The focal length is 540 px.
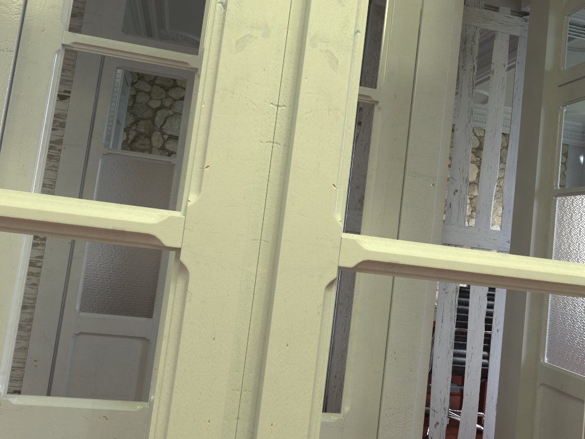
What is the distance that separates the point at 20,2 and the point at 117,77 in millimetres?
1554

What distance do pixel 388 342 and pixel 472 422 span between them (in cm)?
207

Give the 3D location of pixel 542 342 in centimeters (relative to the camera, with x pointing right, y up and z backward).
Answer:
(127, -63, -280)

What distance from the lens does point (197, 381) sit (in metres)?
0.55

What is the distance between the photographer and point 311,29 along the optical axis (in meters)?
0.58

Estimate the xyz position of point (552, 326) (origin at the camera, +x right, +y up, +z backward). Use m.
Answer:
(1.30, -0.54, -2.75)

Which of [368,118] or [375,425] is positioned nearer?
[375,425]

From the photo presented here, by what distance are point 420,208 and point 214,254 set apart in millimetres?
1053

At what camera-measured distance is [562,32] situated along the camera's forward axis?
289 centimetres

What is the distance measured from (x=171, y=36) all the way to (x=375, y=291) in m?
2.03

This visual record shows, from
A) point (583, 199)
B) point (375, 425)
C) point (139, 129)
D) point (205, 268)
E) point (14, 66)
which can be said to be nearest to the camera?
point (205, 268)

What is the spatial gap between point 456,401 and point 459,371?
1.21m

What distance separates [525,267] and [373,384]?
3.08 feet

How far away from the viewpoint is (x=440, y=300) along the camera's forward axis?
3191 millimetres

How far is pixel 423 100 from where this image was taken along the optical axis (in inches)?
59.9

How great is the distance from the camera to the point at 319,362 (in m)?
0.59

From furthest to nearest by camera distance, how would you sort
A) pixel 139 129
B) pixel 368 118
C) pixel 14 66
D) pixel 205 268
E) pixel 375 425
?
pixel 368 118 > pixel 139 129 > pixel 375 425 > pixel 14 66 > pixel 205 268

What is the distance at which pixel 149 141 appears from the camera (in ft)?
9.37

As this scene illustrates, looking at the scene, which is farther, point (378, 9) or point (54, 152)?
point (378, 9)

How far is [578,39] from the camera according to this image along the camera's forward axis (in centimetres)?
278

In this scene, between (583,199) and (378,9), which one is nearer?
(583,199)

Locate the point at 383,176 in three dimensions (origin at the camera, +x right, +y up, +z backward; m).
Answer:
(0.25, 0.12, -1.50)

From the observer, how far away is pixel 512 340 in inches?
114
